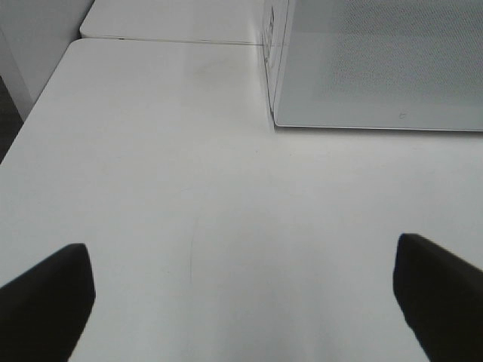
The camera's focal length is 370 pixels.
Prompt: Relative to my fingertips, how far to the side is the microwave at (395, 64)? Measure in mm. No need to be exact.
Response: 193 right

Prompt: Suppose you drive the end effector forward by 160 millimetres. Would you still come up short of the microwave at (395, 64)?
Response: Yes.

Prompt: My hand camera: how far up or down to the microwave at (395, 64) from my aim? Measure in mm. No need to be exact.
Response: 25 up

